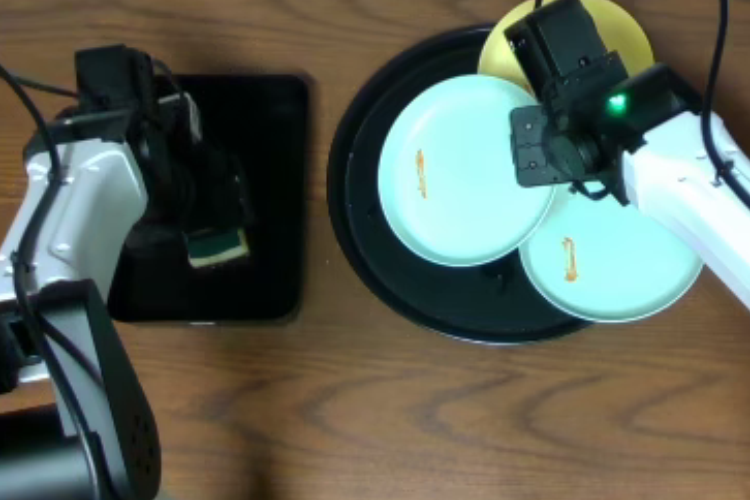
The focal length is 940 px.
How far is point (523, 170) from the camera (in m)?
0.78
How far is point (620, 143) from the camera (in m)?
0.58
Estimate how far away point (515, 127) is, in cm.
77.3
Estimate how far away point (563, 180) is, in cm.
78.0
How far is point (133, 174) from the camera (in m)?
0.63
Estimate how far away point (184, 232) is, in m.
0.83
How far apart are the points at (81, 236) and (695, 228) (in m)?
0.35
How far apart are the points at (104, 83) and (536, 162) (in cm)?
34.1
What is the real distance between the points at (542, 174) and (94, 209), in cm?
35.8
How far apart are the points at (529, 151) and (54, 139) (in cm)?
35.8
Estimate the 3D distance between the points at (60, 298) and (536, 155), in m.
0.41
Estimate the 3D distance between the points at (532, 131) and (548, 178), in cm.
4.1
